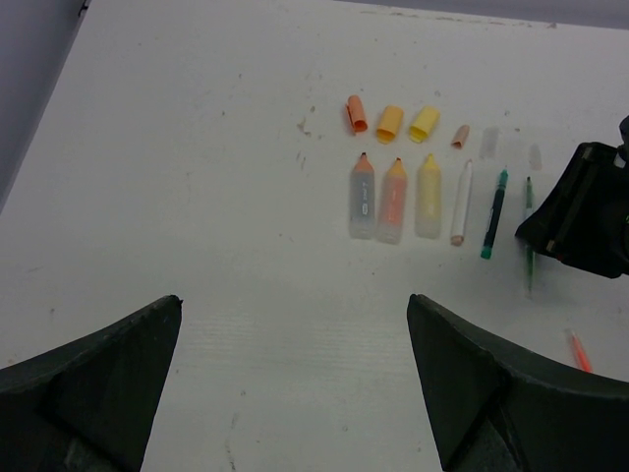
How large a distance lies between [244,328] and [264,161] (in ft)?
0.60

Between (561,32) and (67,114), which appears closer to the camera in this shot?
(67,114)

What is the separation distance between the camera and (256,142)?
0.44m

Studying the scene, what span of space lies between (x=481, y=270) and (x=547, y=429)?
13.94 inches

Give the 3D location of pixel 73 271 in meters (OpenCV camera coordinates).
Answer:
(-0.238, 0.032, 0.365)

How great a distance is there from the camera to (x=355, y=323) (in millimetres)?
363

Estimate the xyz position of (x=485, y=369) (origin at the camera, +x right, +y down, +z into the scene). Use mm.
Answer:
(37, 29, 85)

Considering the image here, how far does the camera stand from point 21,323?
34.3 centimetres

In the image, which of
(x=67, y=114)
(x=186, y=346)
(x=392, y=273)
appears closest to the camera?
(x=186, y=346)

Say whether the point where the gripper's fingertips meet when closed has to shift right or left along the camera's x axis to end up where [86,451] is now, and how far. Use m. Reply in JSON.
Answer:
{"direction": "left", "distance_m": 0.045}

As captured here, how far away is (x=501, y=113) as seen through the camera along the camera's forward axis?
48.0cm

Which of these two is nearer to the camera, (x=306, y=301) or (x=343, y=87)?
(x=306, y=301)

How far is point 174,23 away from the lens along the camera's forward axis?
50.5cm

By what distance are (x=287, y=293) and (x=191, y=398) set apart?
0.12 m

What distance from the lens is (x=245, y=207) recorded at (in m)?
0.40

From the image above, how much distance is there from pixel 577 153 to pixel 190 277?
0.36 metres

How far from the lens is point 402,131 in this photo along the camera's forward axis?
0.46 meters

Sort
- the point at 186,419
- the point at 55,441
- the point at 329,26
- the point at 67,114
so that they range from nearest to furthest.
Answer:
the point at 55,441, the point at 186,419, the point at 67,114, the point at 329,26

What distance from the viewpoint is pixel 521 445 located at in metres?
0.07

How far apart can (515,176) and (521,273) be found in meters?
0.12

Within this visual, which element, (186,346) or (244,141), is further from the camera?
(244,141)

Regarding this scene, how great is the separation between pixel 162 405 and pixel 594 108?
1.992 feet

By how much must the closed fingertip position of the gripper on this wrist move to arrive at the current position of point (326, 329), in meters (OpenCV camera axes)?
(0.014, 0.061, 0.211)

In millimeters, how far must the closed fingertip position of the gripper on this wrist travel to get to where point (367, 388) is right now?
227

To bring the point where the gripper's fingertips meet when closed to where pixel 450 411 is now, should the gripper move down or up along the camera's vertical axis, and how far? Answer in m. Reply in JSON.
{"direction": "down", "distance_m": 0.023}

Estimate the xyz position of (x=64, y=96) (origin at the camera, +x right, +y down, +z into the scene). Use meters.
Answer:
(-0.301, -0.167, 0.445)

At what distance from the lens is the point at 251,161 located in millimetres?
426
